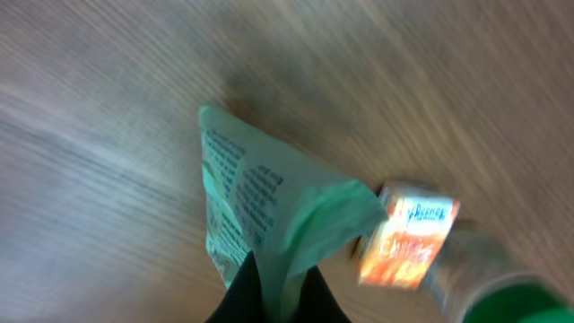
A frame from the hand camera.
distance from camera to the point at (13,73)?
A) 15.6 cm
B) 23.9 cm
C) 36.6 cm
A) 15.6 cm

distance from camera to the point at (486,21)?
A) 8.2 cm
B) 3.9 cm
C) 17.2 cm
C) 17.2 cm

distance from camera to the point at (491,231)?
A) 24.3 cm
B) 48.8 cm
A) 24.3 cm

